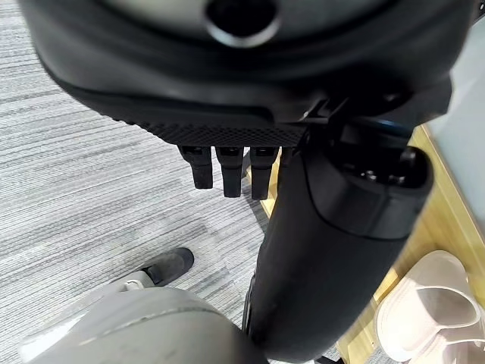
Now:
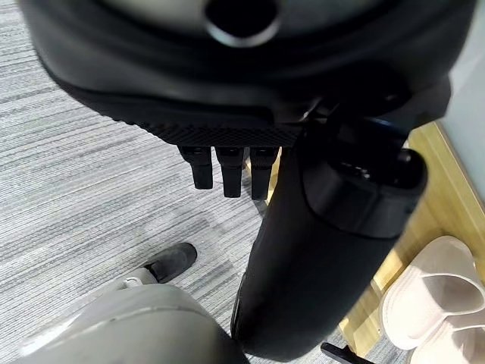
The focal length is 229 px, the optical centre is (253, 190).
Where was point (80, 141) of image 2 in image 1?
[85, 143]
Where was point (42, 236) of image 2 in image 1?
[40, 234]
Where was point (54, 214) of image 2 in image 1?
[54, 214]
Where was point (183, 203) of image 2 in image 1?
[182, 208]
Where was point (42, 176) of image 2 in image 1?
[44, 175]
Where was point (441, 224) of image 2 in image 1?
[435, 238]
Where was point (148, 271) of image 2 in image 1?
[146, 274]
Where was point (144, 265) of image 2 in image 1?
[141, 268]
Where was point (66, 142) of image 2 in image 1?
[70, 143]
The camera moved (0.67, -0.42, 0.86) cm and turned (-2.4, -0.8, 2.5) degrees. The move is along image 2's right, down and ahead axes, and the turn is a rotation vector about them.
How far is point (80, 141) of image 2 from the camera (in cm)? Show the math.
In image 1: (85, 143)
Lens distortion: small
Corrected for the turn = (85, 143) rotated by (2.4, 0.8, -2.5) degrees = (86, 141)
Disparity in x = 86 - 80 = 6 px, too small to triangulate
Depth by eye ≈ 52.1 cm
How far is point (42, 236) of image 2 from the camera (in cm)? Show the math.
In image 1: (40, 234)
Lens distortion: small
Corrected for the turn = (40, 234) rotated by (2.4, 0.8, -2.5) degrees = (49, 233)
Disparity in x = 49 - 42 = 7 px, too small to triangulate
Depth by eye ≈ 47.2 cm
